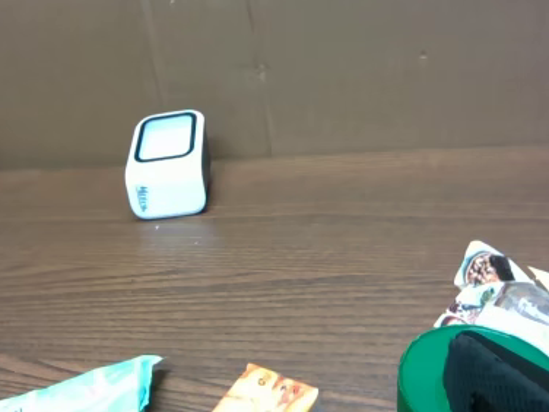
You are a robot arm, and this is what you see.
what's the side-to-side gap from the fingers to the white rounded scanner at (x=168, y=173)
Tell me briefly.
About 6.1 cm left.

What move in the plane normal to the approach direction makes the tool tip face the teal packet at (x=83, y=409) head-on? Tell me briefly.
You'd go 8.6 cm left and 18.2 cm down.

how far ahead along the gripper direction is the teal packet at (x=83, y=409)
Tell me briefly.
The teal packet at (x=83, y=409) is 13.5 cm ahead.

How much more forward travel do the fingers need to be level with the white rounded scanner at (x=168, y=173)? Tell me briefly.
About 41.1 cm along the axis.

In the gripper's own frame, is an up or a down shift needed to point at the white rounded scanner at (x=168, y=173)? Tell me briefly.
Shift down.

